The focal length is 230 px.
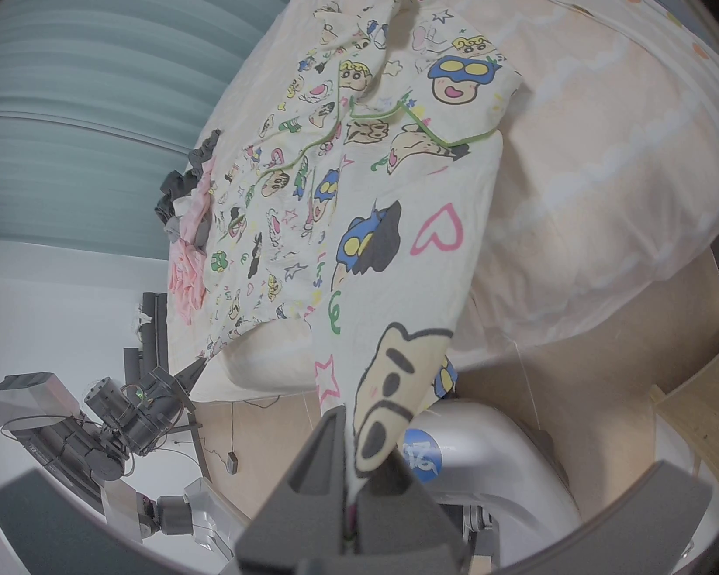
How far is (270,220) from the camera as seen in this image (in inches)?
11.50

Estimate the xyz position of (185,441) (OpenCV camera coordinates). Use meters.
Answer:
(-1.883, 1.696, 1.744)

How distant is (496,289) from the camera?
0.143 metres

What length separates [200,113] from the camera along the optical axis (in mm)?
1060

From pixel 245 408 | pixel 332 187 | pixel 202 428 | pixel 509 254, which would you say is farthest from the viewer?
pixel 202 428

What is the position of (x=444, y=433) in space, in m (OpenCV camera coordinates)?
(0.142, 0.234, 0.317)

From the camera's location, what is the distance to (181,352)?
689mm

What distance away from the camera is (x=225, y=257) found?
15.67 inches

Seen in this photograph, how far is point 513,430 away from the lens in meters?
0.275

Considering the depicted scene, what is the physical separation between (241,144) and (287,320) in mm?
484

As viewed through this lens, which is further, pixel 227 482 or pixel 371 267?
pixel 227 482

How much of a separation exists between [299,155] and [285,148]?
0.030 metres

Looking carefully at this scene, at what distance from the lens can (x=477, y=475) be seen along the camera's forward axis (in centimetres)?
26.6

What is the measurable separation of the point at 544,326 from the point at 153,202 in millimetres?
2487

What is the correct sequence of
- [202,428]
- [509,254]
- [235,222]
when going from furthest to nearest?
1. [202,428]
2. [235,222]
3. [509,254]

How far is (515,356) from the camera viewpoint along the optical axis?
44.8 cm

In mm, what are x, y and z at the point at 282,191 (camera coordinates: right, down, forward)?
(-103, -132, 285)

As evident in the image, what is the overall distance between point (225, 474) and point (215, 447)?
0.270 metres

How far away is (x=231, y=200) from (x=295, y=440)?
1059 mm

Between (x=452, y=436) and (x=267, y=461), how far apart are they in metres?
1.277

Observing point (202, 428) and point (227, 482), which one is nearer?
point (227, 482)

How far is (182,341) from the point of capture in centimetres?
67.9

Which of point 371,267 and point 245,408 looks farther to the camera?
point 245,408
